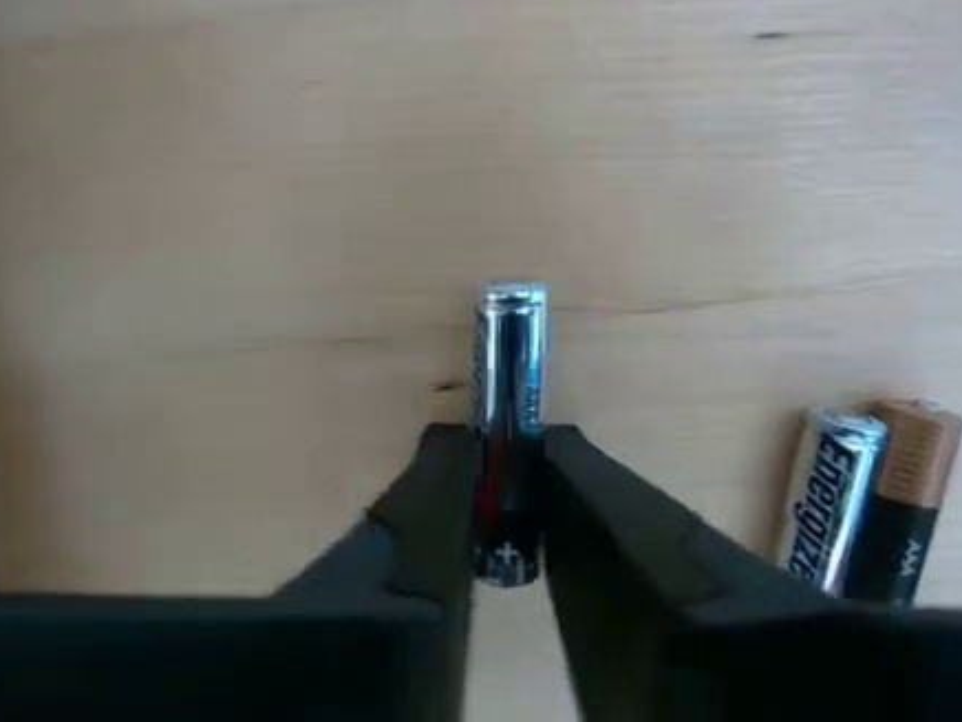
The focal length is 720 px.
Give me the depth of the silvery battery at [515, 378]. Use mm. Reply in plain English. The distance from the camera to the silvery battery at [515, 378] is 94 millimeters.
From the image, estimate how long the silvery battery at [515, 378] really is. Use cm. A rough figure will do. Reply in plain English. Measured along its longest side, the silvery battery at [515, 378] is about 4 centimeters.
